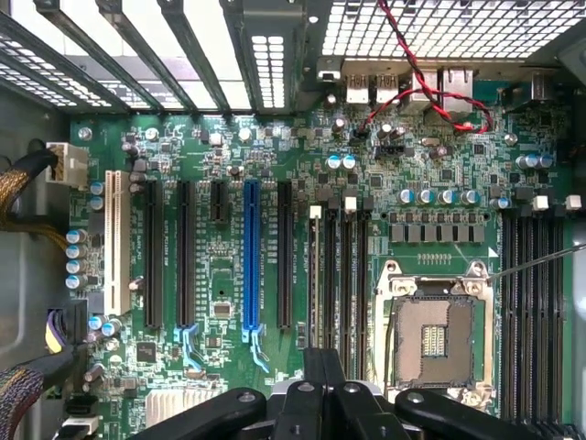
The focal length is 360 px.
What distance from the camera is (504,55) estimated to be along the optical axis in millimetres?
190

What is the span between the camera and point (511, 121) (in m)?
0.23

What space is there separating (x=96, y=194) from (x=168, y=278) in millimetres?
67

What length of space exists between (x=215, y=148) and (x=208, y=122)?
1.7 centimetres

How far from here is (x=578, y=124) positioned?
22.9cm

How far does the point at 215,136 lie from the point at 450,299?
181 mm

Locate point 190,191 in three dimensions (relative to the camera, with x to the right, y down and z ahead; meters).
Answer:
(-0.063, -0.020, 0.223)

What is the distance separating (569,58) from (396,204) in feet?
0.37

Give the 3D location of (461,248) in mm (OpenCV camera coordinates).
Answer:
(109, 16, 230)

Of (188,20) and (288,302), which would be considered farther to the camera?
(288,302)

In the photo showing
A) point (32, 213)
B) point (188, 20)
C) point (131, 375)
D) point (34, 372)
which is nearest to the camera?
point (188, 20)

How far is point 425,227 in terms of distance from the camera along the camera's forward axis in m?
0.22

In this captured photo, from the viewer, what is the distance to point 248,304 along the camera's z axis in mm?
218

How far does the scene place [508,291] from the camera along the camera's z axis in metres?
0.23

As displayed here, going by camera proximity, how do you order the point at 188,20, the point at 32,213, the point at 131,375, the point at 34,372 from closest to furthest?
1. the point at 188,20
2. the point at 34,372
3. the point at 32,213
4. the point at 131,375

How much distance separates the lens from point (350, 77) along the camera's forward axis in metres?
0.21

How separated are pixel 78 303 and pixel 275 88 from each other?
0.17m

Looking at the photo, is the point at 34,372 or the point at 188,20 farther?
the point at 34,372

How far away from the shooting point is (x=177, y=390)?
0.23 meters

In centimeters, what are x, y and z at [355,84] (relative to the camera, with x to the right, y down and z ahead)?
(3.8, -8.3, 21.3)

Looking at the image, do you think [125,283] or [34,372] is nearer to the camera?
[34,372]

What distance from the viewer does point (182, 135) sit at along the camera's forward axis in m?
0.23

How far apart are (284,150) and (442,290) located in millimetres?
135
